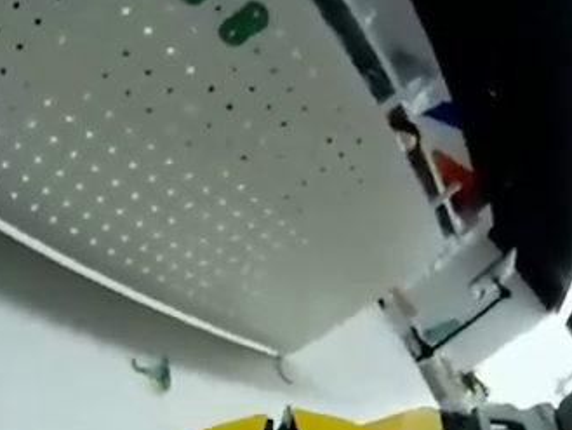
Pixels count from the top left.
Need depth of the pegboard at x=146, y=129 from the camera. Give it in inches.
It's about 12.3 inches away.
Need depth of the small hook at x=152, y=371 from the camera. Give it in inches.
It's about 14.9 inches away.
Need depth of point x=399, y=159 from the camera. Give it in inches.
It's about 17.1 inches away.
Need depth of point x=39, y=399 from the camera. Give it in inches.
It's about 9.2 inches away.
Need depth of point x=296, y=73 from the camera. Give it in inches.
It's about 12.8 inches away.
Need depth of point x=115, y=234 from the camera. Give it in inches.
It's about 14.6 inches away.
